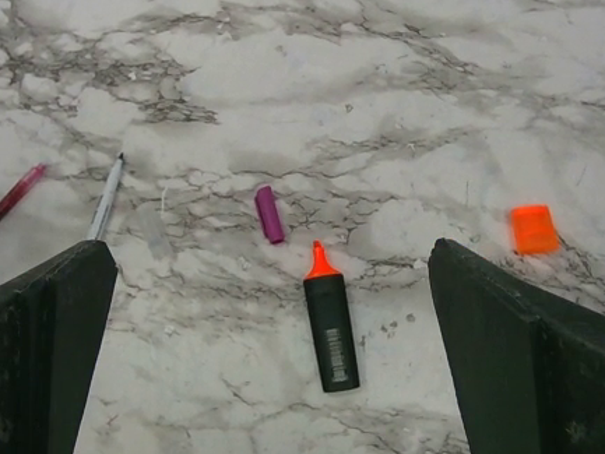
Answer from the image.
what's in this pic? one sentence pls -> Some pens, an uncapped highlighter and a few loose caps lie on a marbled surface, with dark gripper fingers at the lower left and right edges.
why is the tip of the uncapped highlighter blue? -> It isn't blue, the highlighter's tip is orange.
Find the distance between the orange cap at <533, 228> and the camera. -> 37 centimeters
Is the orange cap at <533, 228> leftwards compared to the claw? -> no
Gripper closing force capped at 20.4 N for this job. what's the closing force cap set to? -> 20.4 N
How far would my fingertips travel in a straight line to get to the magenta cap at <270, 214>? -> 25 centimeters
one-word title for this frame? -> Stationery
